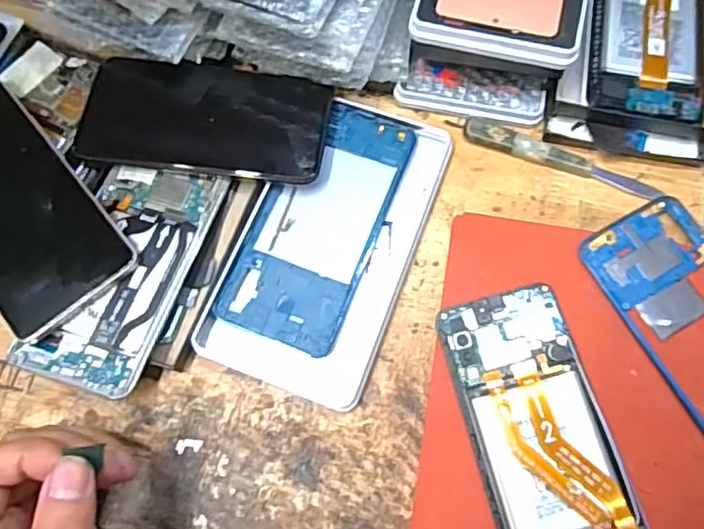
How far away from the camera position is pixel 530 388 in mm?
332

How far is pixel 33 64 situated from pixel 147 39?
0.092m

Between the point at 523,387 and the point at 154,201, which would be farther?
the point at 154,201

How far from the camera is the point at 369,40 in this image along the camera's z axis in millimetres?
350

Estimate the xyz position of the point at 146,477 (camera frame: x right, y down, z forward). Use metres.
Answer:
(-0.109, 0.111, 0.345)

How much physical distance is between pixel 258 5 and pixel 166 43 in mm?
77

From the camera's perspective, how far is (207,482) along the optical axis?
34.3cm

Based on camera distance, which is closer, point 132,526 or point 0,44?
point 132,526

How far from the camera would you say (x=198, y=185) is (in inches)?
14.72

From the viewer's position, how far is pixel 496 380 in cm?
33.5

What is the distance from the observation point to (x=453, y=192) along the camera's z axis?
37.9 centimetres

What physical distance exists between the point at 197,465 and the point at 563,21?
12.63 inches

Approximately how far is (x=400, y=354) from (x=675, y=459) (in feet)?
0.504

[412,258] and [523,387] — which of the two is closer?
[523,387]

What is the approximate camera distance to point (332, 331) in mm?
357

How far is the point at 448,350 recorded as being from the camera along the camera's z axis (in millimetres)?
344

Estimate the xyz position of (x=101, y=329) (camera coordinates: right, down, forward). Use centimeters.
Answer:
(-13.7, 3.4, 34.6)

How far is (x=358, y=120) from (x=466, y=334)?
0.154 meters

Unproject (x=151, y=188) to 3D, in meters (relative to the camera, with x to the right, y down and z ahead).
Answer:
(-0.124, -0.049, 0.377)

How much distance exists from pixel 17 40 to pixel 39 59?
0.040 meters

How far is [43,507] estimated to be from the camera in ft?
0.879
